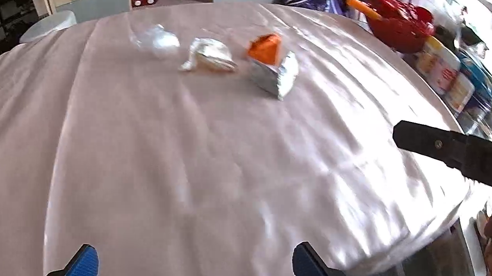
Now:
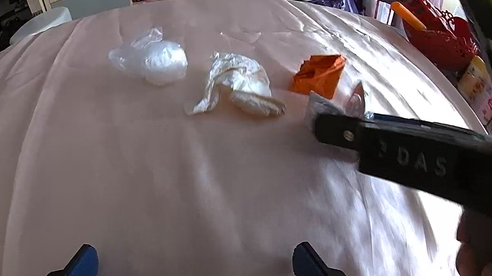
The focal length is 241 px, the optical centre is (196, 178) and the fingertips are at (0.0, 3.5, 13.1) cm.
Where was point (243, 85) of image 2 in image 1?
[211, 53]
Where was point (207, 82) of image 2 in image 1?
[190, 52]
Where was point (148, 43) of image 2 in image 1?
[155, 32]
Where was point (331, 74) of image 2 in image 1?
[269, 47]
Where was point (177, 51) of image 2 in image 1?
[173, 37]
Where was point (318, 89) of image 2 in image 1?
[264, 58]
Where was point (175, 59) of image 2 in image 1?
[172, 43]
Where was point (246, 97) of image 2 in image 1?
[214, 60]
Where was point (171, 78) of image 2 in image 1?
[169, 53]
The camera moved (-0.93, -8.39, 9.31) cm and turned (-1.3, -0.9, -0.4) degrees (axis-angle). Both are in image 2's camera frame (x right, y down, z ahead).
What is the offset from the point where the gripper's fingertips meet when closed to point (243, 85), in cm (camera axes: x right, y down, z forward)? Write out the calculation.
In image 1: (211, 53)
Lens distortion: too large to triangulate
Estimated depth ≈ 14.6 cm
Right of the camera ≈ 3.0 cm
Down from the camera ≈ -6.0 cm
From the fingertips = (right, down, depth) − fingertips = (3.0, -6.0, 14.6) − (0.0, 3.5, 13.1) = (3.0, -9.5, 1.5) cm
Is that point where the fingertips would close? no
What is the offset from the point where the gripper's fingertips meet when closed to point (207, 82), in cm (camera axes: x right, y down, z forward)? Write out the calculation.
In image 1: (190, 52)
Lens distortion: too large to triangulate
Estimated depth ≈ 14.3 cm
Right of the camera ≈ 0.7 cm
Down from the camera ≈ -6.0 cm
From the fingertips = (right, down, depth) − fingertips = (0.7, -6.0, 14.3) − (0.0, 3.5, 13.1) = (0.7, -9.5, 1.2) cm
Is that point where the fingertips would close? no
